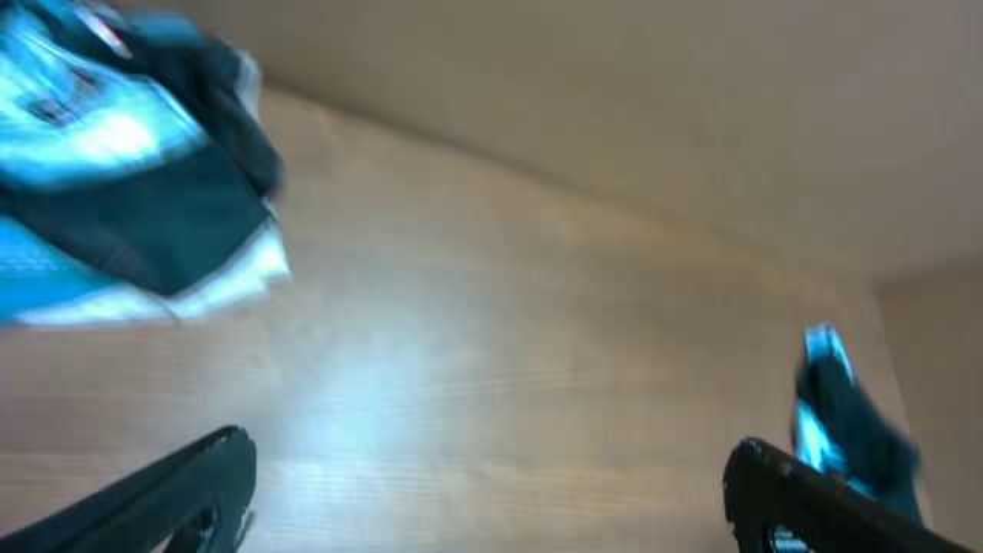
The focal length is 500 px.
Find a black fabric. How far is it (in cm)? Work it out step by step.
Position in the image: (879, 452)
Endpoints: (802, 372), (918, 505)
Apparent size = sqrt((918 - 802)**2 + (505 - 372)**2) = 176 px
Actual size ~ 28.7 cm
Depth = focal length * actual size / apparent size = 500 * 28.7 / 176 = 81.5 cm
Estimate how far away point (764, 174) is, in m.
0.66
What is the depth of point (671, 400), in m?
0.68
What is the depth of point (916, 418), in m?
0.94
